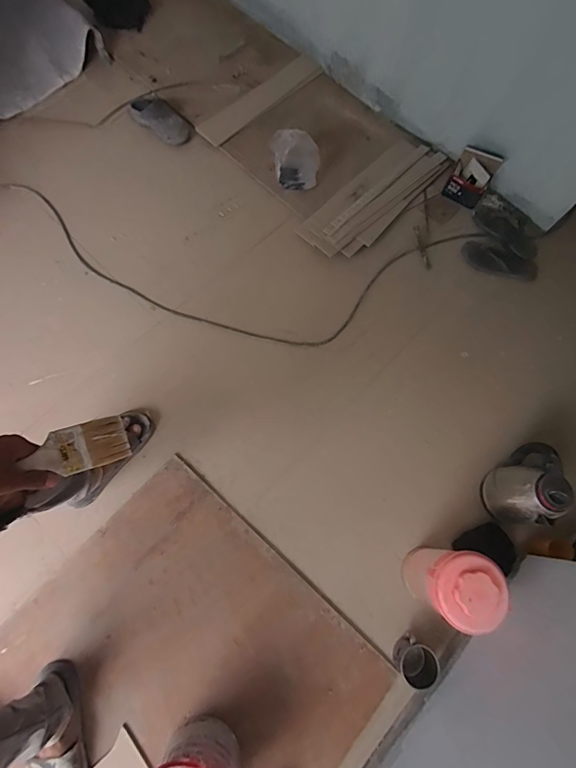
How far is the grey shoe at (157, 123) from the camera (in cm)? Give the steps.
Edges: (134, 100), (190, 140)
Real span across the line of sight: about 24.9 cm
Apparent span = sqrt((190 - 134)^2 + (140 - 100)^2) = 69 px
Focal length: about 390 px
Depth = focal length * real span / apparent span = 390 * 24.9 / 69 = 140.7 cm
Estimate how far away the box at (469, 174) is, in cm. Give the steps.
Edges: (486, 150), (458, 204)
Real span across the line of sight: about 20.6 cm
Apparent span = sqrt((486 - 458)^2 + (204 - 150)^2) = 61 px
Depth = focal length * real span / apparent span = 390 * 20.6 / 61 = 131.7 cm
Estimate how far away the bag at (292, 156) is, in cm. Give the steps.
Edges: (295, 128), (295, 190)
Real span across the line of sight: about 20.8 cm
Apparent span = 190 - 128 = 62 px
Depth = focal length * real span / apparent span = 390 * 20.8 / 62 = 130.8 cm
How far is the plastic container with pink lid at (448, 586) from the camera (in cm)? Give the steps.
Edges: (412, 550), (501, 623)
Real span across the line of sight: about 26.9 cm
Apparent span = sqrt((501 - 412)^2 + (623 - 550)^2) = 115 px
Depth = focal length * real span / apparent span = 390 * 26.9 / 115 = 91.2 cm
